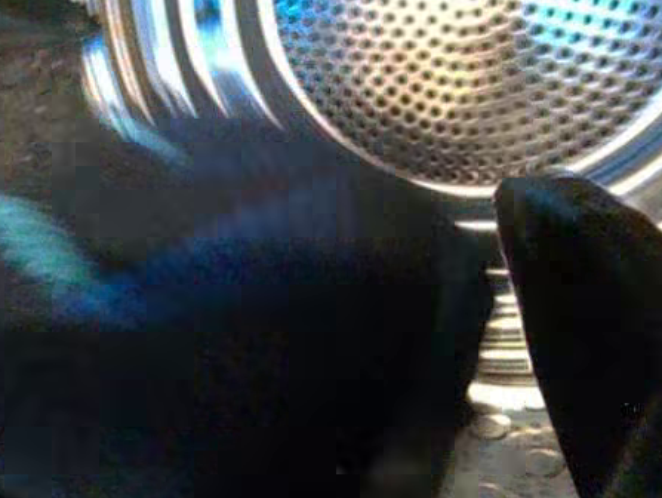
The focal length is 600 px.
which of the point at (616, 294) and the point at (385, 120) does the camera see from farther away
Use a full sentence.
Seen from the camera, of the point at (616, 294) and the point at (385, 120) the further one is the point at (385, 120).
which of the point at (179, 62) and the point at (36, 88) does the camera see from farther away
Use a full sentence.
Seen from the camera, of the point at (179, 62) and the point at (36, 88) the further one is the point at (179, 62).
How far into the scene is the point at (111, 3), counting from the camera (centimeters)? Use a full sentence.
The z-distance from the camera to the point at (111, 3) is 43.8 centimetres.
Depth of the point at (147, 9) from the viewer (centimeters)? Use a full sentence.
The point at (147, 9) sits 45.3 centimetres from the camera.
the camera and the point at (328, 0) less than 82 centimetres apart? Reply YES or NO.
YES
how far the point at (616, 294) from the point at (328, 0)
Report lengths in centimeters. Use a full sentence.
The real-world distance between the point at (616, 294) and the point at (328, 0) is approximately 43.9 centimetres.
